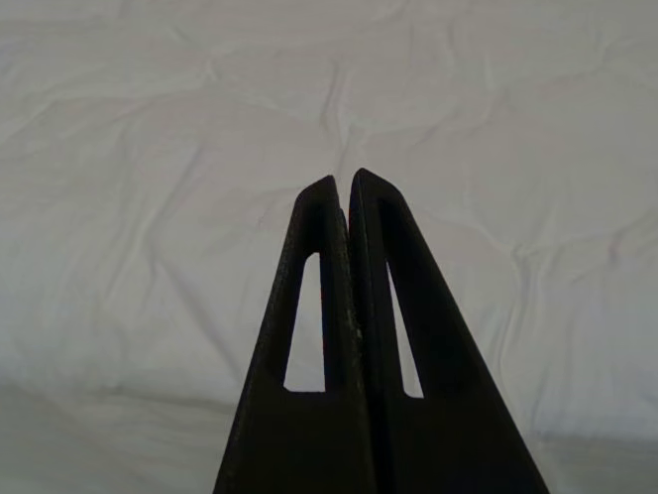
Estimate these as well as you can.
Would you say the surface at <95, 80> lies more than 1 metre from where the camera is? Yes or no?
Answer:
no
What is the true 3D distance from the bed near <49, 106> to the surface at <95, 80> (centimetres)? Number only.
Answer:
6
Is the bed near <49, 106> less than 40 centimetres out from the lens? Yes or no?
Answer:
no
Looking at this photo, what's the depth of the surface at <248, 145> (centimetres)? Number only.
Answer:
57
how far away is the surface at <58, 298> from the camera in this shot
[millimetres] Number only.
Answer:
429
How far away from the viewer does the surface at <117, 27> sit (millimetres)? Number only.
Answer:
719
